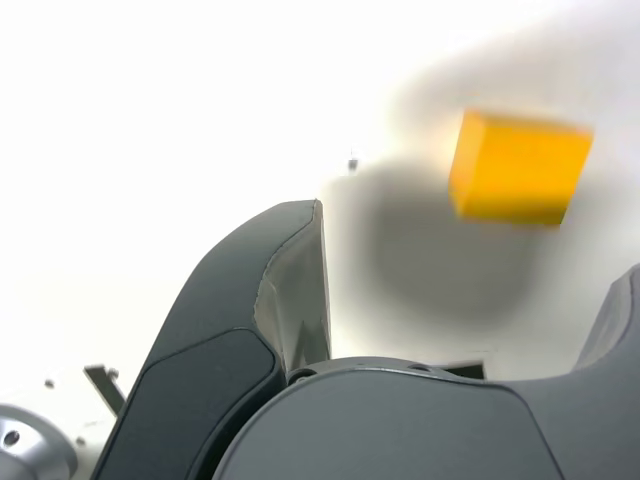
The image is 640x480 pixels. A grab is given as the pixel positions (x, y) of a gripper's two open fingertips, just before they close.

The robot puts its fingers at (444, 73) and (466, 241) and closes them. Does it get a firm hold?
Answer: Yes

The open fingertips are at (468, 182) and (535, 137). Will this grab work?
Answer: No

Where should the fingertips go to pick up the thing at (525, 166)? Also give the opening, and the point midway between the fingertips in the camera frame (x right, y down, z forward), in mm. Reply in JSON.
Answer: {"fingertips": [[427, 206], [585, 107]], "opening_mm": 78, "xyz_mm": [85, -37, 180]}

